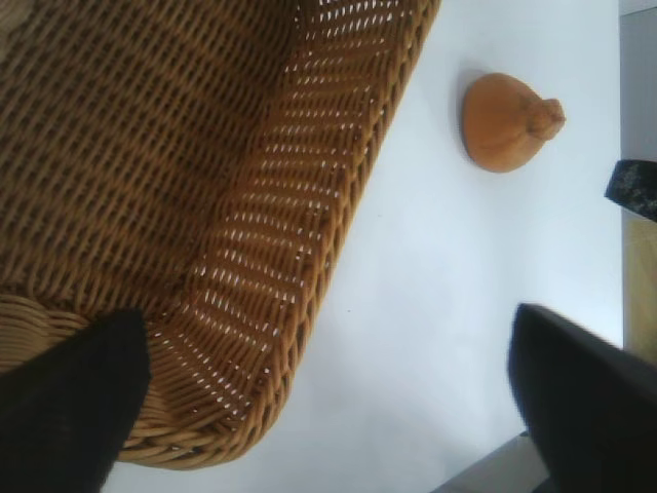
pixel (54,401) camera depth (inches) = 3.4
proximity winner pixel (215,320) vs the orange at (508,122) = pixel (215,320)
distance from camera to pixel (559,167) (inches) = 21.9
